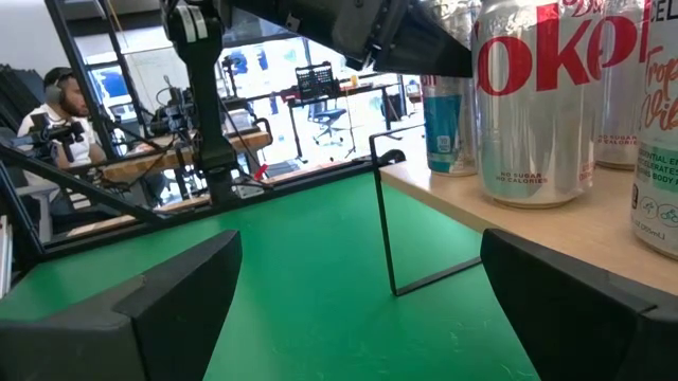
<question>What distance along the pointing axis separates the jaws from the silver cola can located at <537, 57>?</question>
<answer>approximately 8.5 cm</answer>
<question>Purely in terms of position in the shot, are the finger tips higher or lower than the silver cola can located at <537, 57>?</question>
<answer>lower</answer>
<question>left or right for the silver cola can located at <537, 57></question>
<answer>right</answer>
